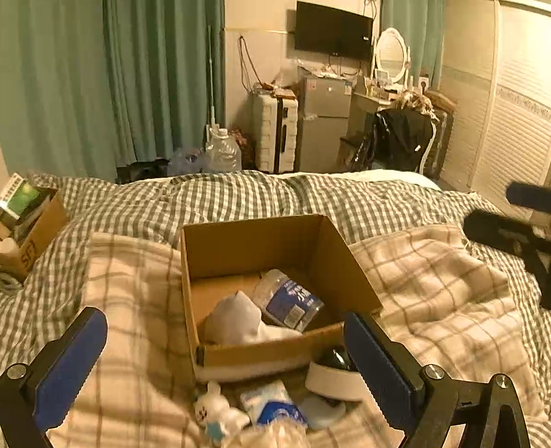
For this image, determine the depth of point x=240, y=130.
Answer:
2204 mm
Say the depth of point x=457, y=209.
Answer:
689 mm
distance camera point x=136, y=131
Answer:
2130 mm
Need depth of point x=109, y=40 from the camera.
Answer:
1595 mm
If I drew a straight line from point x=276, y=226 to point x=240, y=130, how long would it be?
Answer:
1954 mm
